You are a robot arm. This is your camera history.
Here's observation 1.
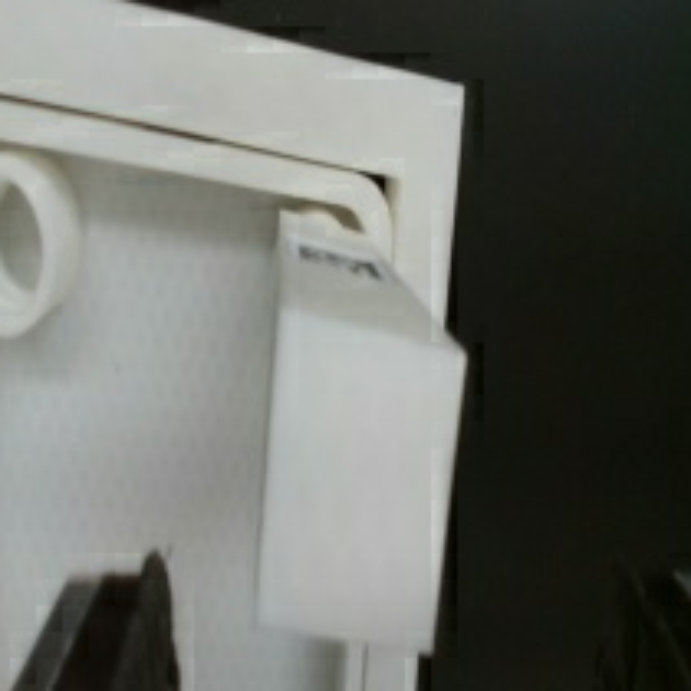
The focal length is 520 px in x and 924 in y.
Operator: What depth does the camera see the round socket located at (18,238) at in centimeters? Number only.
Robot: 19.3
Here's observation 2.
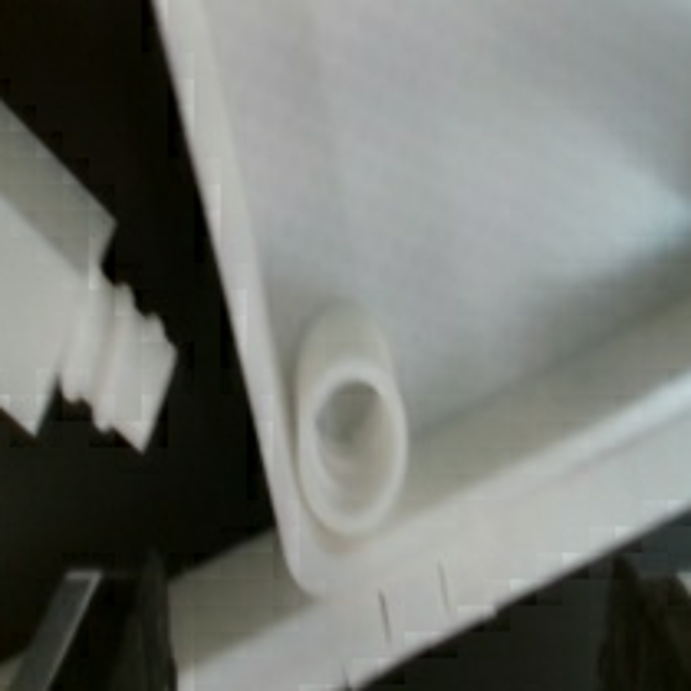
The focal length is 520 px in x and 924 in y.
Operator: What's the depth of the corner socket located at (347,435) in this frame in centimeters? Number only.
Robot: 17.3
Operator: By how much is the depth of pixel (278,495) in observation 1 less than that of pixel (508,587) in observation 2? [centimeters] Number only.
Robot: 8.6
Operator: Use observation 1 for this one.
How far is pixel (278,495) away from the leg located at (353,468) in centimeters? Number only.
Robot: 1.3
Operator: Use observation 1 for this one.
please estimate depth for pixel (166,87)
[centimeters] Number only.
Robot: 16.8
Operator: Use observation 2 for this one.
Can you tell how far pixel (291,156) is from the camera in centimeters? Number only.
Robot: 16.1
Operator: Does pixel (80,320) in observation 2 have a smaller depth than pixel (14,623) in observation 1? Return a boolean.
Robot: true
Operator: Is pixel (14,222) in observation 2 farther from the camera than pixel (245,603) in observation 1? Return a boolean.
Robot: false
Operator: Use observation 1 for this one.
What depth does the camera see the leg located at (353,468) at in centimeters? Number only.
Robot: 8.7
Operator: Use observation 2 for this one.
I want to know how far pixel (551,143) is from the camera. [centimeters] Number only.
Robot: 16.9
